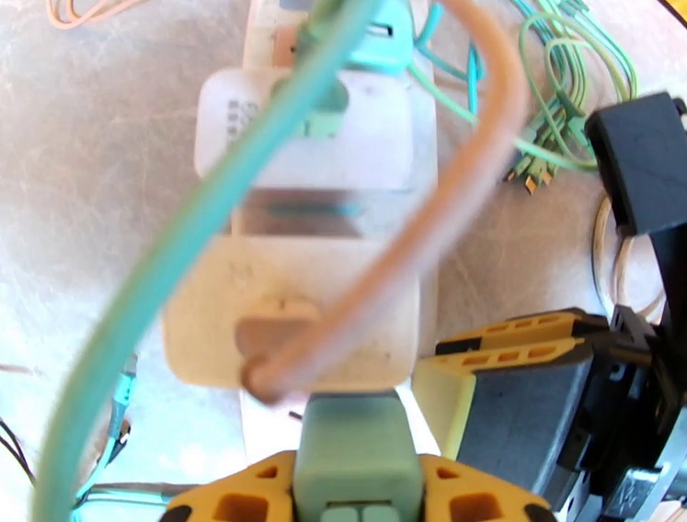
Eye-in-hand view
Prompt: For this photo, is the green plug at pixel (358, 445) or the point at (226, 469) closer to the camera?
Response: The green plug at pixel (358, 445)

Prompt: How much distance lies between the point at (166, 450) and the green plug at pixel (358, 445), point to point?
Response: Roughly 13.1 cm

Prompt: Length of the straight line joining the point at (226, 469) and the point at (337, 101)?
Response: Roughly 16.7 cm

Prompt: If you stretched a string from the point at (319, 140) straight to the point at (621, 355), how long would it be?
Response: Roughly 10.0 cm

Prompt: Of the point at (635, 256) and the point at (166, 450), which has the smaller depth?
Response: The point at (166, 450)

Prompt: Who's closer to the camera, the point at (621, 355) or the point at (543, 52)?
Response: The point at (621, 355)

